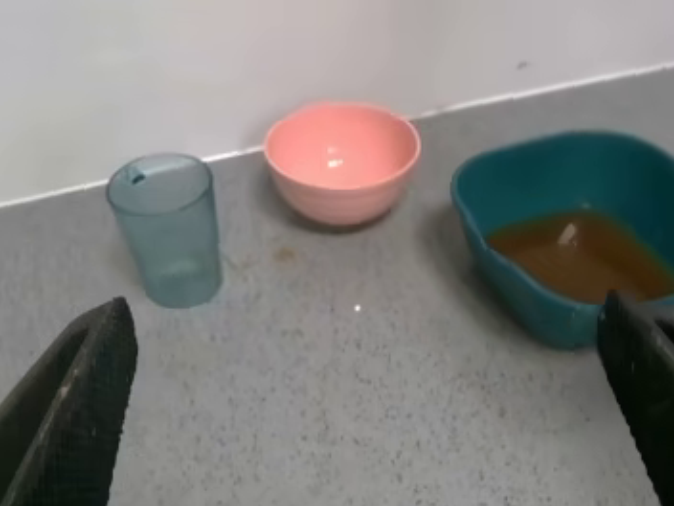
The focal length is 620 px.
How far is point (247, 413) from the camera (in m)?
0.47
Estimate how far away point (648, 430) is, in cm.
10.2
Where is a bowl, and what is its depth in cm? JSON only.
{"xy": [341, 161], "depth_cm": 64.1}
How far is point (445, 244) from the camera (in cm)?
59.7
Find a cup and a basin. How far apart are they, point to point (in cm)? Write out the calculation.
Cup: at (165, 230), depth ~ 48.2 cm
Basin: at (609, 234), depth ~ 57.9 cm
Difference in the image plane ~ 39.3 cm
Depth difference = 57.9 - 48.2 = 9.7 cm
Total distance = sqrt(difference in the image plane**2 + depth difference**2) = sqrt(39.3**2 + 9.7**2) = 40.5 cm
